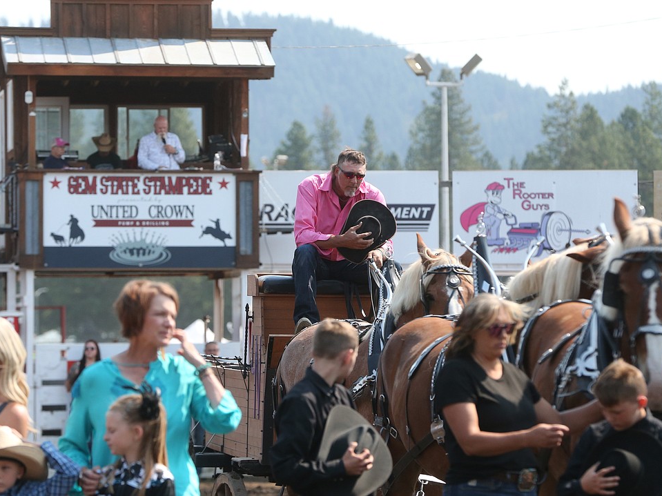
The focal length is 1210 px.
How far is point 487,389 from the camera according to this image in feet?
15.9

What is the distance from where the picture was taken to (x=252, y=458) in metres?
9.36

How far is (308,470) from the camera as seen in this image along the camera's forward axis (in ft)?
15.3

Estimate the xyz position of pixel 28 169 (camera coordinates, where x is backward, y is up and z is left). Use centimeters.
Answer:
(-1991, 130, 498)

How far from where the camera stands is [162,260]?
67.7 ft

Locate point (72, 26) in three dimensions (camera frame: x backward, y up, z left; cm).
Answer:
(-2149, 394, 460)

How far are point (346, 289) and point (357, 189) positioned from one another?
0.78 metres

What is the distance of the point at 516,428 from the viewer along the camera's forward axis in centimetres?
483

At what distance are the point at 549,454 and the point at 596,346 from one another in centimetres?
75

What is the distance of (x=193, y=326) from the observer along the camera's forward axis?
1121 inches

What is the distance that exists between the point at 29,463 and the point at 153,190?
16074mm

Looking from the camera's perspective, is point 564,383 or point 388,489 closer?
point 564,383

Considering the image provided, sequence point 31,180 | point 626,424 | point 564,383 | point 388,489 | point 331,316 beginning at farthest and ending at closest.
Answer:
point 31,180 > point 331,316 > point 388,489 > point 564,383 > point 626,424

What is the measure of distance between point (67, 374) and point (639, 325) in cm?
1595

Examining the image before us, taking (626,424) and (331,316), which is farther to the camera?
(331,316)

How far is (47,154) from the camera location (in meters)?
21.2

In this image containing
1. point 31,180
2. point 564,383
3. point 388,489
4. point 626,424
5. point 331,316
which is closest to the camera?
point 626,424

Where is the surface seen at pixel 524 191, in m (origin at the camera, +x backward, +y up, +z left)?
(-22.95, 1.07, -3.67)

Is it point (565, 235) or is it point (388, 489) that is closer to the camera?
point (388, 489)

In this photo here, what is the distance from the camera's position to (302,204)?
358 inches

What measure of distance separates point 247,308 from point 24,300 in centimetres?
1127

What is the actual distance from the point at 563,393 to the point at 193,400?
5.89 ft

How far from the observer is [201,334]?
27356mm
